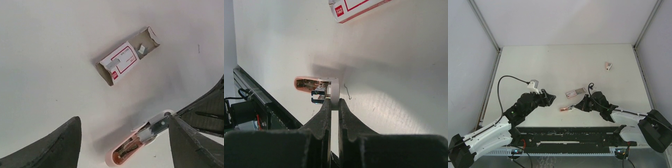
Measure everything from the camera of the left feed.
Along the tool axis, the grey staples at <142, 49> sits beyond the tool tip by 0.217 m.
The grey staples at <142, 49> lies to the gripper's right.
